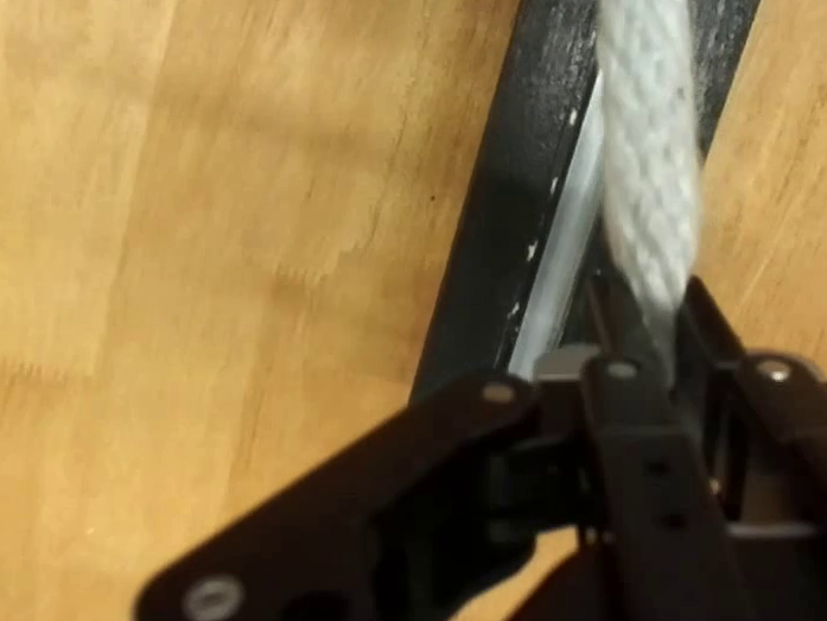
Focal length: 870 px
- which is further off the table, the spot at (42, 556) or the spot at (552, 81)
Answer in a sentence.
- The spot at (552, 81) is higher.
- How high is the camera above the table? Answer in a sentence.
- The camera is at 31.8 cm.
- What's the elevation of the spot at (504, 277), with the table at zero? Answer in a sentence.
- Its height is 5.8 cm.
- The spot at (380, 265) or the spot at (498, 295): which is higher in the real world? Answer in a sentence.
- The spot at (498, 295) is higher.
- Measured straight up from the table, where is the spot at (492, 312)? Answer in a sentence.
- Its height is 5.8 cm.
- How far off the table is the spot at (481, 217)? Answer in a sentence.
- Its height is 5.8 cm.
